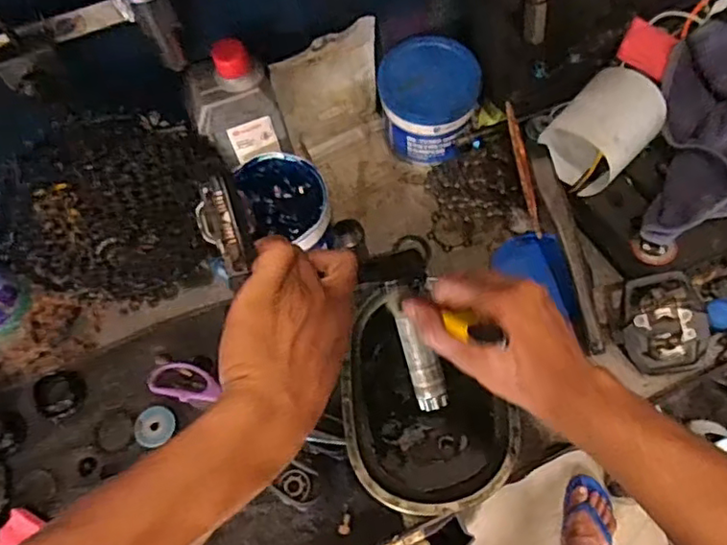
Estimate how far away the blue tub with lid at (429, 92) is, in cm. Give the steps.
Edge pixels: (429, 35), (429, 166)
Physical span ≈ 14.0 cm
Span in the image = 166 − 35 = 131 px
Focal length ≈ 610 px
Depth = focal length × physical span / span in the image = 610 × 14.0 / 131 = 65.2 cm
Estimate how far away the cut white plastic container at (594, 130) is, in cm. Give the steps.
Edge pixels: (558, 178), (654, 82)
Physical span ≈ 13.3 cm
Span in the image = √((654 − 558)² + (178 − 82)²) = 136 px
Depth = focal length × physical span / span in the image = 610 × 13.3 / 136 = 59.7 cm
